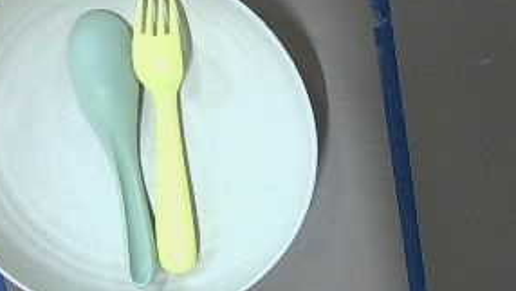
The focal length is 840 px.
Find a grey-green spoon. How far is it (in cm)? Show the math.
Pixel: (114, 105)
Endpoints: (92, 12), (142, 284)
Size in pixels = √((142 − 92)² + (284 − 12)²) = 277 px
Real size ≈ 15.0 cm
Distance from the camera = focal length × real size ÷ size in pixels = 840 × 15.0 ÷ 277 = 45.5 cm
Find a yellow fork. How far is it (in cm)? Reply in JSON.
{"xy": [172, 154], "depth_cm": 44.9}
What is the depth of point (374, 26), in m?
0.441
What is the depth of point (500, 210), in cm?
47.2
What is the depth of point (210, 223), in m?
0.473
